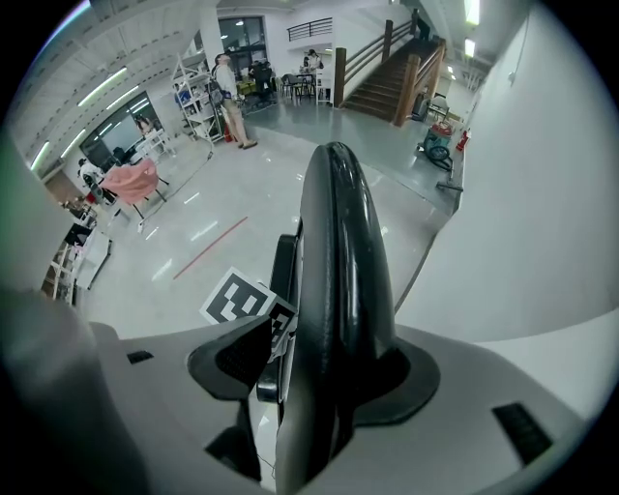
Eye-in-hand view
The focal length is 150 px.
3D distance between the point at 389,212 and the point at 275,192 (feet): 3.8
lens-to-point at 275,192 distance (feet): 4.8
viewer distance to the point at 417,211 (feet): 3.7
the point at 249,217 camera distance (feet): 4.3
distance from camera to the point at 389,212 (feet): 4.2
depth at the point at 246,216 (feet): 4.3
